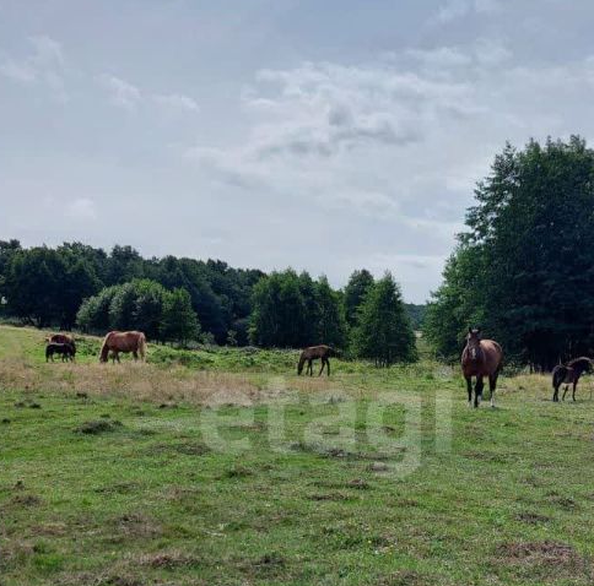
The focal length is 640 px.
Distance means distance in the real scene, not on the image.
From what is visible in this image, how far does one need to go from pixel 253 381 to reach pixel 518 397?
10.9 m

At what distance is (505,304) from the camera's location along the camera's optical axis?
48.4m

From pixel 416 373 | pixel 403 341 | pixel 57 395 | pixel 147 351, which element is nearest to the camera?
pixel 57 395

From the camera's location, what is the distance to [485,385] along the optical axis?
30630 mm

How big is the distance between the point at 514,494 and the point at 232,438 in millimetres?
6479

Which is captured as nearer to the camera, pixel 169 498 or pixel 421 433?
pixel 169 498

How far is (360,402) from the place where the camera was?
21.3m

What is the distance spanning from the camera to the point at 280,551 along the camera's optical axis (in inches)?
306

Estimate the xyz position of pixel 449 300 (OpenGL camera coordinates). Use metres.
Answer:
(16.24, -0.86, -67.03)

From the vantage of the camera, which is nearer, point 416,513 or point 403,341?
point 416,513

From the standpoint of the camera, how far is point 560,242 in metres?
48.0

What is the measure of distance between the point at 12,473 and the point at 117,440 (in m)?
2.92

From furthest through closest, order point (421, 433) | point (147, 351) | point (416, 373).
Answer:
point (147, 351), point (416, 373), point (421, 433)

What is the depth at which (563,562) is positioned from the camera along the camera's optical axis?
744cm

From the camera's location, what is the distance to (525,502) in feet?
33.5

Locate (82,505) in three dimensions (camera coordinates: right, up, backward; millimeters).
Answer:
(-3097, -3090, -9577)

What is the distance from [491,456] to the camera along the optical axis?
13552mm

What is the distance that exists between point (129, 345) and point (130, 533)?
29.9m

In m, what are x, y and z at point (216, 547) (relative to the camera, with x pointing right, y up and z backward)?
(-0.95, -3.05, -7.85)

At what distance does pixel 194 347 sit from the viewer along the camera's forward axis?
76.1m

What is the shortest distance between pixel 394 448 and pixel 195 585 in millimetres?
7932

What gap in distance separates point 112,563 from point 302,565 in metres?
2.13

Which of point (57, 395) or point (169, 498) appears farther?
point (57, 395)
